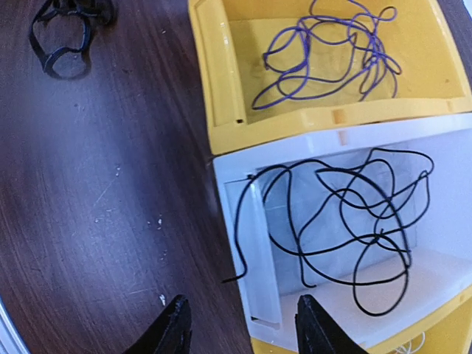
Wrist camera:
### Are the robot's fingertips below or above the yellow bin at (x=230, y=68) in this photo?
below

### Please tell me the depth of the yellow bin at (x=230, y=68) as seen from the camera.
approximately 13.2 centimetres

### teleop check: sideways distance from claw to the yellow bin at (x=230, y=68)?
0.7 centimetres left

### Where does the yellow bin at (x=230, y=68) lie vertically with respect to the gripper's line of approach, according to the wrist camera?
8.9 centimetres up

